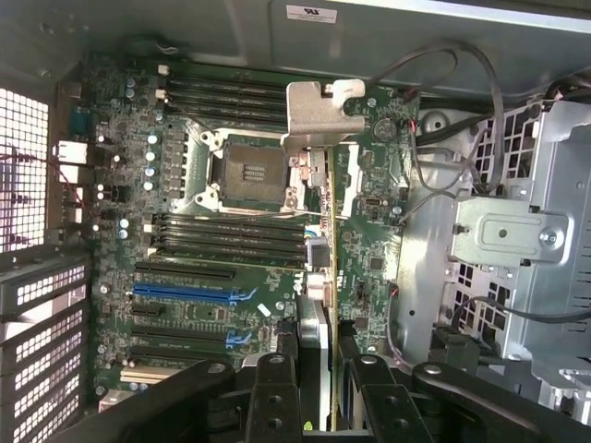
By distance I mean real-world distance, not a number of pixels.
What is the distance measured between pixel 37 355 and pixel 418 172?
33.6cm

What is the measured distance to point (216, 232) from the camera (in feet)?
1.093

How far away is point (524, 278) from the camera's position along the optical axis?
0.268 m

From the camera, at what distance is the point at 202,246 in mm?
333

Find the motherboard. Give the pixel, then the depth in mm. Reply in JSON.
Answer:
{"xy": [231, 276], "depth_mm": 335}

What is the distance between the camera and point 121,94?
32.1cm

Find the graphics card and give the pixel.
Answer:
(319, 324)

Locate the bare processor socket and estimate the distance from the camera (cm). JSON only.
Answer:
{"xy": [252, 171], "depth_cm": 32.9}

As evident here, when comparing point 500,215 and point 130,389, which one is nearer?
point 500,215

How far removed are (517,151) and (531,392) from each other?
0.610 ft

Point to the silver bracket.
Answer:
(314, 116)

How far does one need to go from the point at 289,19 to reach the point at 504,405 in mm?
231

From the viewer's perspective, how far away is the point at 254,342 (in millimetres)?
347

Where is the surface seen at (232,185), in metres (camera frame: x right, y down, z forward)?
(-0.056, -0.036, 0.329)

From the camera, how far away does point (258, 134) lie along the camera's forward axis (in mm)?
326

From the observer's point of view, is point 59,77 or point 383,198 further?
point 383,198

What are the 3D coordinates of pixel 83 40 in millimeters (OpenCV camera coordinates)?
(-160, -142, 273)

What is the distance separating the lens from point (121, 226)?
0.331 meters

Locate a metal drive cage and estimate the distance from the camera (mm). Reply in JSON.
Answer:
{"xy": [517, 231], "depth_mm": 262}

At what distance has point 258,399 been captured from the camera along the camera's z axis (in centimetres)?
8.6

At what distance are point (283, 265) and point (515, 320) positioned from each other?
192 mm
